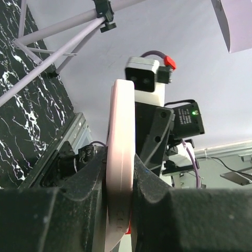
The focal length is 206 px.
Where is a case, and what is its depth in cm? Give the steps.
Position in the image: (118, 158)
Edges: (106, 165), (133, 166)
Apparent size = sqrt((133 - 106)**2 + (166 - 165)**2) = 27 px
True size ~ 1.2 cm
Depth = focal length * true size / apparent size = 206 * 1.2 / 27 = 9.2 cm
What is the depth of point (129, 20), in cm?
62.8
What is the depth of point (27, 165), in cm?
48.1
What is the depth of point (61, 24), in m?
0.436
